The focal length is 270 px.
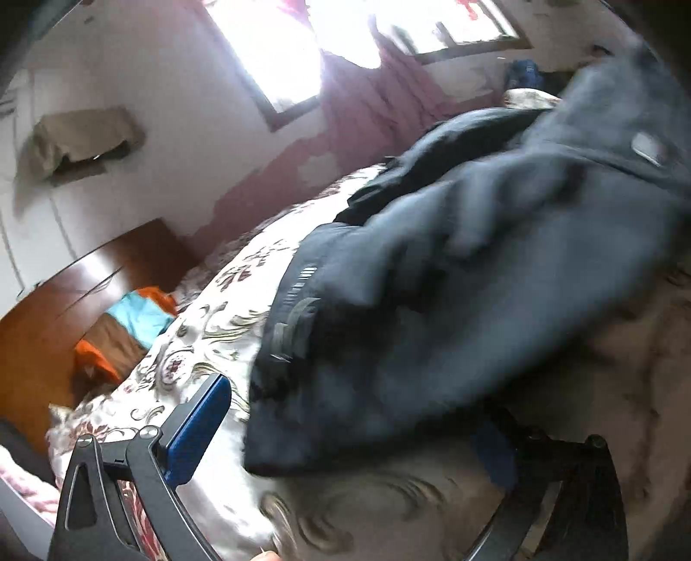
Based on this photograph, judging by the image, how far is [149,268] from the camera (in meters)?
1.15

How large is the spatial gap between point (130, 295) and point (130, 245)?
1.266 ft

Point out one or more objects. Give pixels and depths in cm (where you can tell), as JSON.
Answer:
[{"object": "floral bedspread", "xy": [207, 327], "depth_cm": 29.1}, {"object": "large dark navy garment", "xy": [432, 302]}, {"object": "brown wooden headboard", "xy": [87, 281]}]

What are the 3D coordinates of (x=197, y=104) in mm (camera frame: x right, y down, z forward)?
(-867, -1166, 1109)

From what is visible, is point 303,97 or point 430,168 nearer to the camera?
point 430,168

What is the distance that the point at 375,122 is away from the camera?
1126 mm

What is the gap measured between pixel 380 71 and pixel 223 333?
145.7 centimetres

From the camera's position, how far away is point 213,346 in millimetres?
260

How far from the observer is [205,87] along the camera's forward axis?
3.467 ft

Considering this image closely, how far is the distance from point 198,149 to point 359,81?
1.00 metres

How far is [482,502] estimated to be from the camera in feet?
0.25

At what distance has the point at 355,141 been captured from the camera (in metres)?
1.20

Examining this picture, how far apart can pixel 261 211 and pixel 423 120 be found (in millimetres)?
1027

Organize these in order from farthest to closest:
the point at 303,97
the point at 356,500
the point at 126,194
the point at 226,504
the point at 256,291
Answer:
1. the point at 126,194
2. the point at 303,97
3. the point at 256,291
4. the point at 226,504
5. the point at 356,500

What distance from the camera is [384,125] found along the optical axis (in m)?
1.13

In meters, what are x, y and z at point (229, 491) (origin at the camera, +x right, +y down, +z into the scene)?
(-0.076, 0.132, 0.136)

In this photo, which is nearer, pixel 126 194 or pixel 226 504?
pixel 226 504

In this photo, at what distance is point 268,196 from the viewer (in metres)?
1.41
